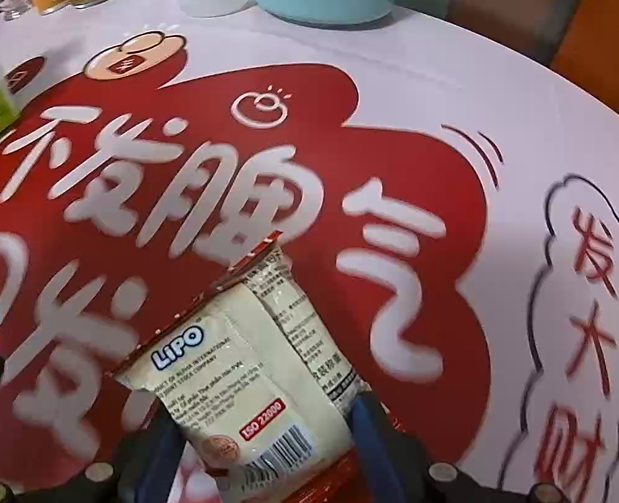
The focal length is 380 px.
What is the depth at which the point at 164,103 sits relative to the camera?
202 mm

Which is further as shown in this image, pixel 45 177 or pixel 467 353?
pixel 45 177

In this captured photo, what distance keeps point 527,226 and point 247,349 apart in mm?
157

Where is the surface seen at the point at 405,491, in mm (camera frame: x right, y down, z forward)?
(22, 49, 65)

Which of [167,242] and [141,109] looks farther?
[141,109]

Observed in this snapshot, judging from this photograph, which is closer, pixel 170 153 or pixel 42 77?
pixel 170 153

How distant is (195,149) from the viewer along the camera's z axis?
184mm

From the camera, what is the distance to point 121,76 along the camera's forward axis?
21.8 cm

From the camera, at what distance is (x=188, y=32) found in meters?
0.246

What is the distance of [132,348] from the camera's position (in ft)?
0.441

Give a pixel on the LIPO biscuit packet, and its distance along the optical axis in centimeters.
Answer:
(250,376), 10.0 centimeters

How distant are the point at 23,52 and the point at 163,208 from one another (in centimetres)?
29.4

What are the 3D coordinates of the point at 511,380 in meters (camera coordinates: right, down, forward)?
(0.088, 0.051, 0.137)

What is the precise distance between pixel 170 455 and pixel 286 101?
18.7 centimetres

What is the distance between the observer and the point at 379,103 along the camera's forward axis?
20.8 cm

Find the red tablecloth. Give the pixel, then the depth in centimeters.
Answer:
(392, 222), 16.9 centimeters

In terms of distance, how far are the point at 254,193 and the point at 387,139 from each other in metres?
0.079

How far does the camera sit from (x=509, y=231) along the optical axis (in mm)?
172

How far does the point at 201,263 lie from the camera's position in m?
0.154
